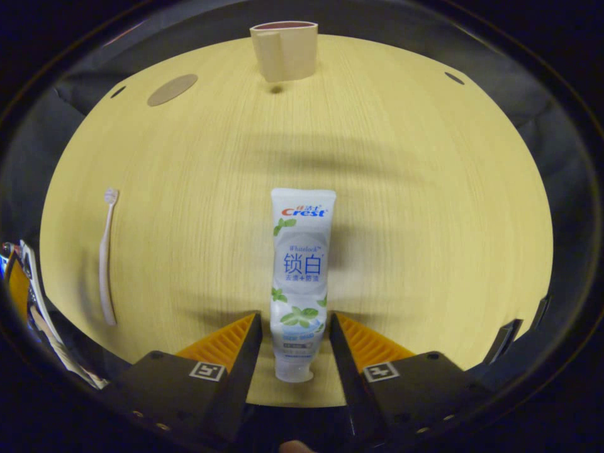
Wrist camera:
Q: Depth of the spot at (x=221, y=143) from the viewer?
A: approx. 0.155 m
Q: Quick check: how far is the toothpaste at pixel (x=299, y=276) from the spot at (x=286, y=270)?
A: approx. 0.007 m
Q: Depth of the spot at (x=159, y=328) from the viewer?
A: approx. 0.119 m
